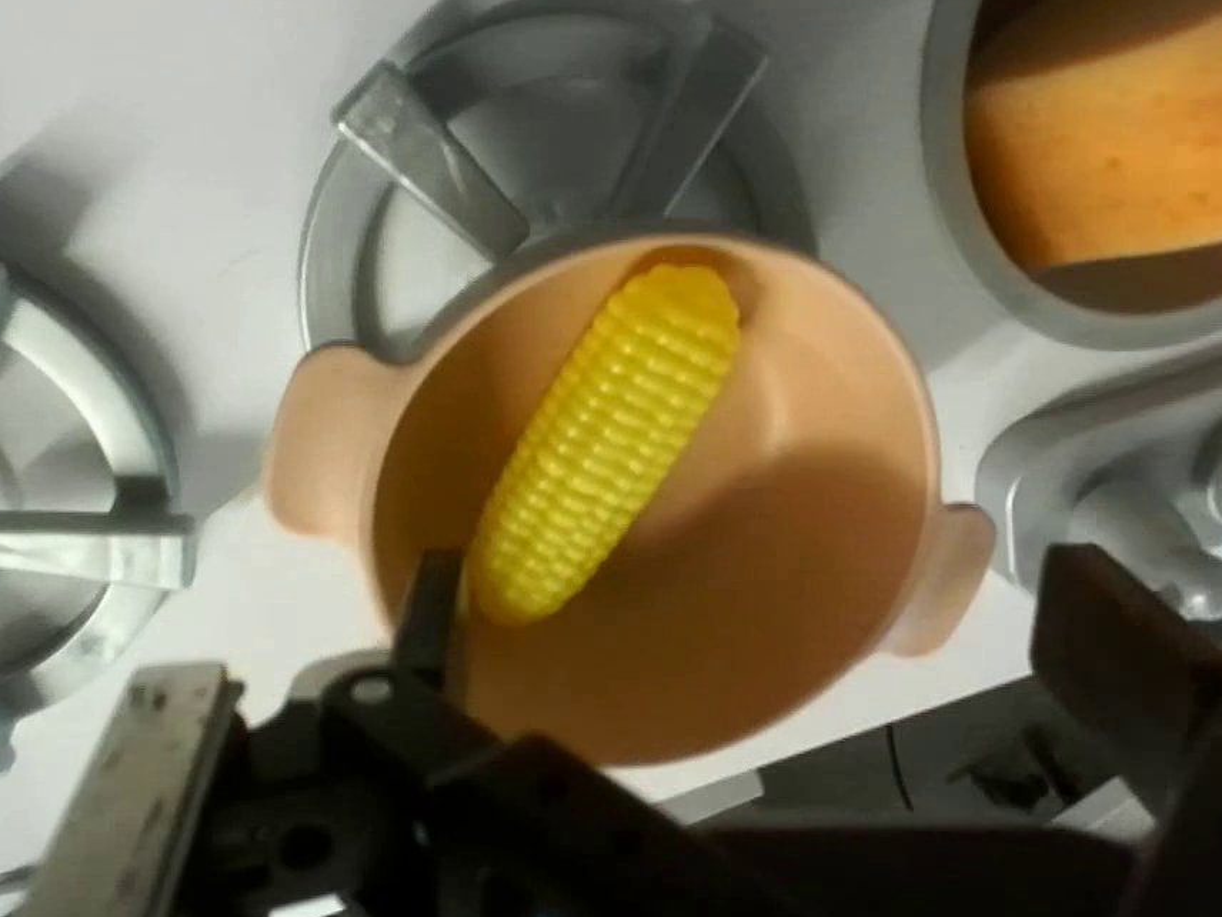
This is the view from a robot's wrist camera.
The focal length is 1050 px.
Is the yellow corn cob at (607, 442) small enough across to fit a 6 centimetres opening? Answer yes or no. yes
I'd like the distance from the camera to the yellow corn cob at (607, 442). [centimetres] 21.5 centimetres
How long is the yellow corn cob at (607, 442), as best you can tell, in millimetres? 91 millimetres
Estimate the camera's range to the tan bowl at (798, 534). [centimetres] 24.5 centimetres
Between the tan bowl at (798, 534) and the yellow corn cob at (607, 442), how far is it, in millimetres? 59 millimetres
